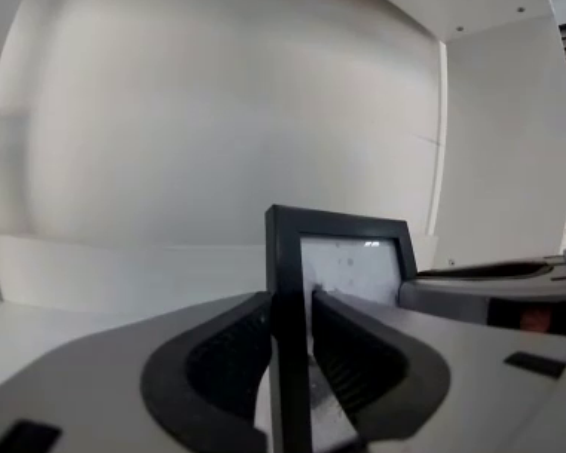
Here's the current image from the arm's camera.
**Distance of the point at [391, 282] from camera < 10 in? (yes/no)**
yes

**Distance of the point at [358, 135] from camera < 30 in? (yes/no)**
yes

**Distance of the point at [381, 20] from camera < 26 in? (yes/no)**
yes

